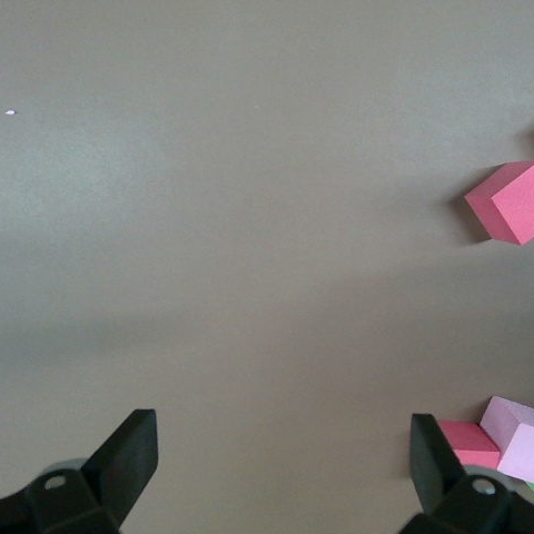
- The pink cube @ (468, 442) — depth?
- 480 mm
